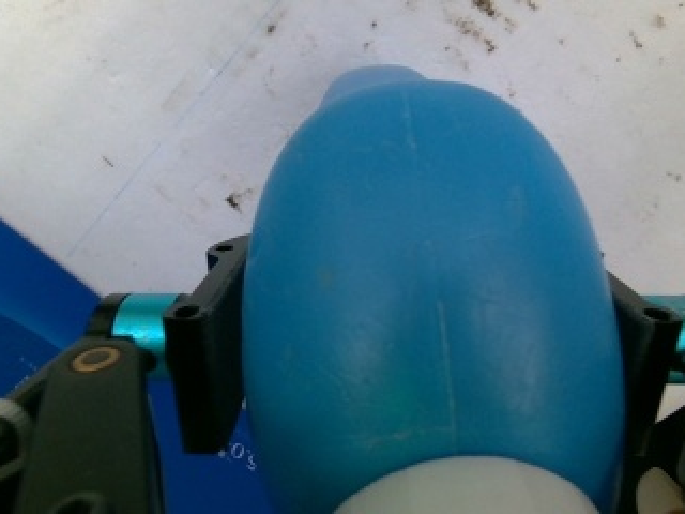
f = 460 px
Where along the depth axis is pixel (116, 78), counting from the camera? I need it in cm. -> 19.8 centimeters or so.
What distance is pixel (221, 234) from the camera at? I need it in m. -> About 0.224 meters.
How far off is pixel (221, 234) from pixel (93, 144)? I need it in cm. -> My estimate is 6.8 centimeters.
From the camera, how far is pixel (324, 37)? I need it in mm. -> Roughly 191 millimeters.
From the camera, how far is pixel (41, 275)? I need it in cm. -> It's roughly 21.7 centimeters from the lens.
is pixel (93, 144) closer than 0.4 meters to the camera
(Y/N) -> Y
